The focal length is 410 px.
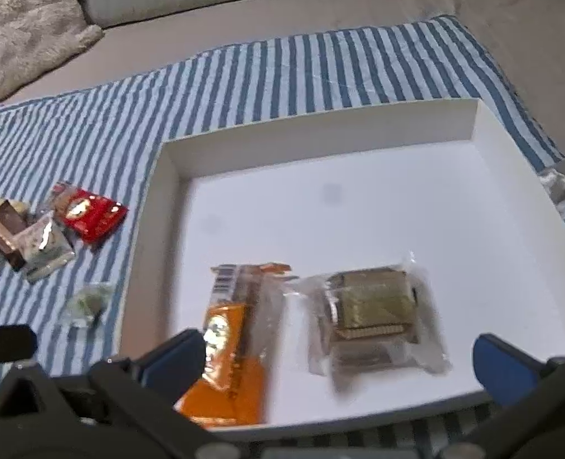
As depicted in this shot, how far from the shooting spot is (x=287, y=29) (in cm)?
67.3

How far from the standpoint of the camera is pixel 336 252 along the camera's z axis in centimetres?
33.7

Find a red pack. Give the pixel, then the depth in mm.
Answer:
[89,212], 410 mm

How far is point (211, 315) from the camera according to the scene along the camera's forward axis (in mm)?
282

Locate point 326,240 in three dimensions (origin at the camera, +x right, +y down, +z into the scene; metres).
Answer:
(0.037, 0.009, 0.347)

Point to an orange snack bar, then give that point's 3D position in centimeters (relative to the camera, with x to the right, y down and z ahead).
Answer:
(235,340), at (-3.2, 7.3, 26.5)

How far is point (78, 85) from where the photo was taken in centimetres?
69.2

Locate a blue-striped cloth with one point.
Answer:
(285, 68)

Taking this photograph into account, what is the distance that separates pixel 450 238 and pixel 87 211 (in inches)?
14.24

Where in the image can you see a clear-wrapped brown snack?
[372, 308]

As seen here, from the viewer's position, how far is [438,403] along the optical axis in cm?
20.4

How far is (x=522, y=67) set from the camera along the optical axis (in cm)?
49.0

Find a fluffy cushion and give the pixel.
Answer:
(6, 13)

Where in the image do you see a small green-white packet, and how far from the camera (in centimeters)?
(87, 304), 32.9 centimeters

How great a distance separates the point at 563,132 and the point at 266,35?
1.648 ft

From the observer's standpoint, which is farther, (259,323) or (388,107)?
(388,107)

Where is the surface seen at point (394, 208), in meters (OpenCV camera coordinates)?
(0.099, -0.019, 0.356)

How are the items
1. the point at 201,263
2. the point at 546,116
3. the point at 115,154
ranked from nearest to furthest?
the point at 201,263
the point at 546,116
the point at 115,154

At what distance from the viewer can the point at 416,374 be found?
0.845ft

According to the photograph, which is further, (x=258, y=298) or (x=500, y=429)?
(x=258, y=298)

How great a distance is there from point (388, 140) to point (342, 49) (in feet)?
0.780

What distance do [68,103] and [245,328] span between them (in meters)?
0.562

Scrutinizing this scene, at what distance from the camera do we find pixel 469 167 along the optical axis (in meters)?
0.373
